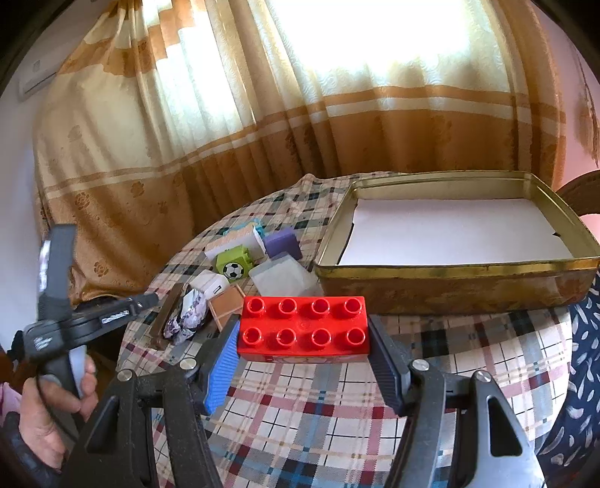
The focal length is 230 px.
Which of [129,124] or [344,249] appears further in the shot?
[129,124]

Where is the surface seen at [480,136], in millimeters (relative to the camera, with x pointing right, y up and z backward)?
(440, 302, -381)

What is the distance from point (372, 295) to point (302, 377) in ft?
0.28

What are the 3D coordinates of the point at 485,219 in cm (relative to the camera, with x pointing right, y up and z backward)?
(23.0, 5.0, -22.0)

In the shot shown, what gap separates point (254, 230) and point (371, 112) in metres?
0.50

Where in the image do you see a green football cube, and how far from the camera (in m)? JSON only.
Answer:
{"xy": [233, 263], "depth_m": 0.280}

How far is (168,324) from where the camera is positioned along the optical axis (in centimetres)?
21.6

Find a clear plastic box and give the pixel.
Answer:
(283, 278)

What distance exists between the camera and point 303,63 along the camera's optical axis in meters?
0.50

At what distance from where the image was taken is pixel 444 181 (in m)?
0.27

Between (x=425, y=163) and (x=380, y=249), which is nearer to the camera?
(x=380, y=249)

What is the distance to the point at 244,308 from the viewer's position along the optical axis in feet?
0.36

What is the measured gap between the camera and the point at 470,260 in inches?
7.31

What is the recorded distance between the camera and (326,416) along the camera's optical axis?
5.12 inches

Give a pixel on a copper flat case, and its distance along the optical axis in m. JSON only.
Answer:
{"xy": [227, 304], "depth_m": 0.233}

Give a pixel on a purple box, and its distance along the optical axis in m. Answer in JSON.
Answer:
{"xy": [283, 242], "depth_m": 0.274}

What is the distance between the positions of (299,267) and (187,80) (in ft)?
3.83

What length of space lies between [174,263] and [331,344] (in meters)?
0.37

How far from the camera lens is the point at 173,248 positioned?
1.15 metres

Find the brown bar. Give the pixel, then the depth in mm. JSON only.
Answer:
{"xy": [169, 312], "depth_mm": 236}

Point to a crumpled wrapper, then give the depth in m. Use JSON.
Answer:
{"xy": [188, 315], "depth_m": 0.215}

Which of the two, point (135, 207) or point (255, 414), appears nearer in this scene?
point (255, 414)

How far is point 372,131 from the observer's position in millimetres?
557
